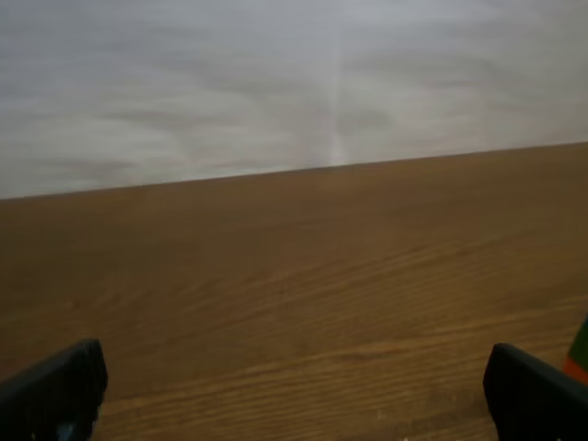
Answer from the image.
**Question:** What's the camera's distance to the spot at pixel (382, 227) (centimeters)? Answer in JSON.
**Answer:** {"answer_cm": 51.2}

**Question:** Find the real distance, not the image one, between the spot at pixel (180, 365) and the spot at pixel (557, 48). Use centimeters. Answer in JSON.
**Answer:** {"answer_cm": 77.8}

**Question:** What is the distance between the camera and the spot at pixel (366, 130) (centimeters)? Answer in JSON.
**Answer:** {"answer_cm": 67.1}

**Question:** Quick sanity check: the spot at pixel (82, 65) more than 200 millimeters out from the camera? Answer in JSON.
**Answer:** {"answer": true}

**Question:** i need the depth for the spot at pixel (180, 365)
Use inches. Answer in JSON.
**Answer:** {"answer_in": 12.5}

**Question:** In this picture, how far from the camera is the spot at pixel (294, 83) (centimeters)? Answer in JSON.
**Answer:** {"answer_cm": 60.2}

